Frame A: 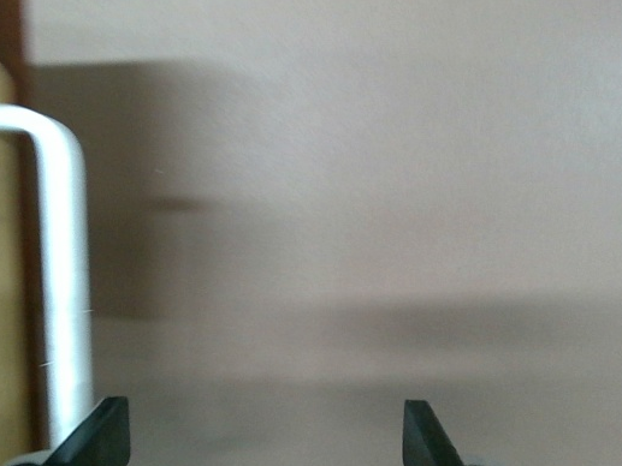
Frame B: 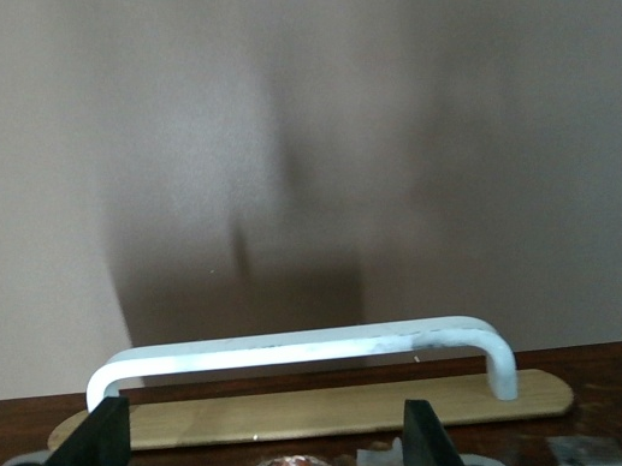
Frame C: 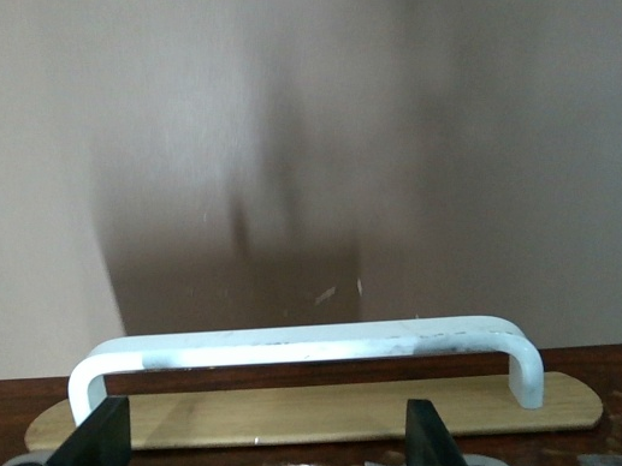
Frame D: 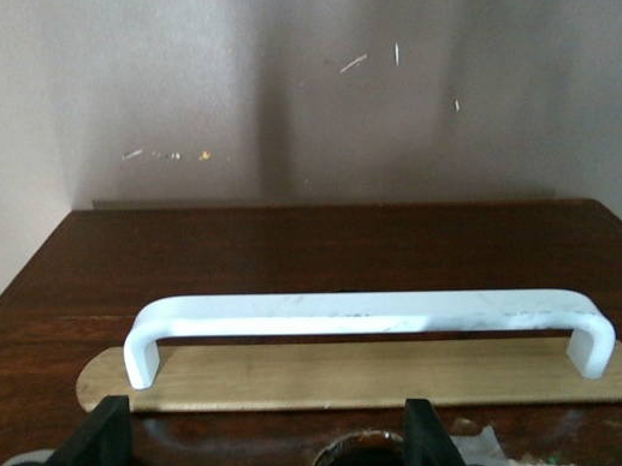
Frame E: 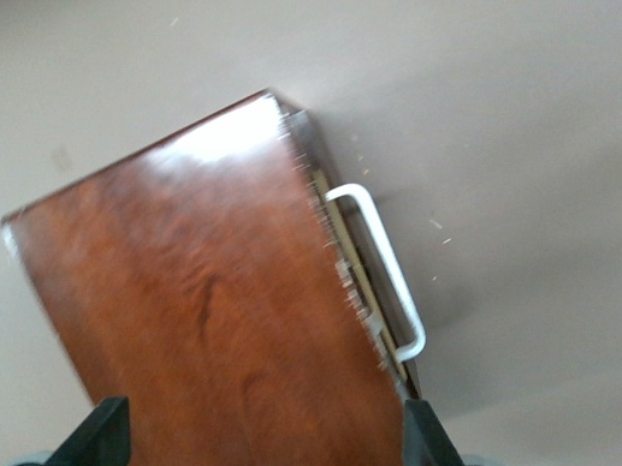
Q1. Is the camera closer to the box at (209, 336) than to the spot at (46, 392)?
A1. yes

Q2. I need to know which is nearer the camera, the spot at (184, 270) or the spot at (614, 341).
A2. the spot at (184, 270)

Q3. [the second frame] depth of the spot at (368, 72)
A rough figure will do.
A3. 28 cm

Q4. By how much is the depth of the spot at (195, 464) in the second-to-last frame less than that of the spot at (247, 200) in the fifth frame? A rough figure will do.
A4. 21 cm

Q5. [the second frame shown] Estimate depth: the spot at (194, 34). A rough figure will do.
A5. 28 cm

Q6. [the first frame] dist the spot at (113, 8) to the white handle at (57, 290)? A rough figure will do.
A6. 22 cm

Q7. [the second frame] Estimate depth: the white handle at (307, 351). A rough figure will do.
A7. 17 cm

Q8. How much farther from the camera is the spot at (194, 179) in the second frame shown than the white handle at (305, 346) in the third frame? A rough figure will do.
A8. 15 cm

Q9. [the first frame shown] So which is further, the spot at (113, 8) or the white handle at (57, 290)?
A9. the spot at (113, 8)

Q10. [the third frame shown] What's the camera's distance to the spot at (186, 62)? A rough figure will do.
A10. 26 cm

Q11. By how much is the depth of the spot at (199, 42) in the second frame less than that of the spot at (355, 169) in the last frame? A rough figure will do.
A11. 27 cm

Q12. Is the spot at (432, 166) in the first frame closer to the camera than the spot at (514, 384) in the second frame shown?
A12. no

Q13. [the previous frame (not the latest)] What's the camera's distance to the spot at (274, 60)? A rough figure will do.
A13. 25 cm

